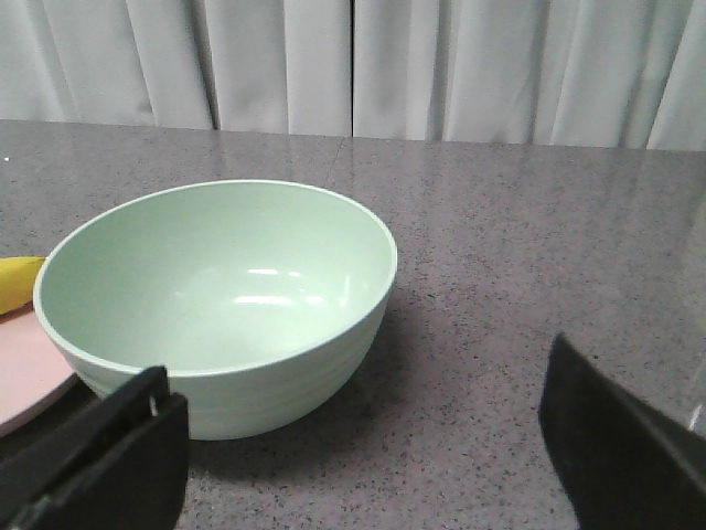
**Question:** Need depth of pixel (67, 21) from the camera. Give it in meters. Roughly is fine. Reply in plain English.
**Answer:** The distance from the camera to pixel (67, 21) is 0.72 meters.

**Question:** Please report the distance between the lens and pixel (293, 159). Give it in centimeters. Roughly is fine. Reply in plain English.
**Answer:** Along the camera's viewing axis, pixel (293, 159) is 69 centimeters out.

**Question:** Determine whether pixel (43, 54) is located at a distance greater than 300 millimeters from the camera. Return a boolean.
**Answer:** true

